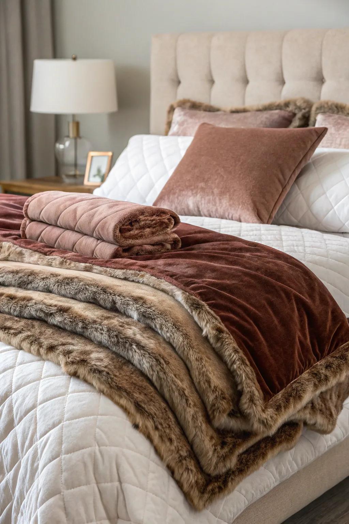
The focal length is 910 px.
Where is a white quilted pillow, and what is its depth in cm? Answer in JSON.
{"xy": [143, 168], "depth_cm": 340.8}
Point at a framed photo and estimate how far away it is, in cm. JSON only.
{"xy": [97, 167], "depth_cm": 411.9}
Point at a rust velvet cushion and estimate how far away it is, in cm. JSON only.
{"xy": [238, 172], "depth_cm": 298.4}
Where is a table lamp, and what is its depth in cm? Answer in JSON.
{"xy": [73, 100], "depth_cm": 398.3}
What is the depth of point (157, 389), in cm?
208.0
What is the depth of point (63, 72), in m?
3.97
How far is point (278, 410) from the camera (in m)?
2.18
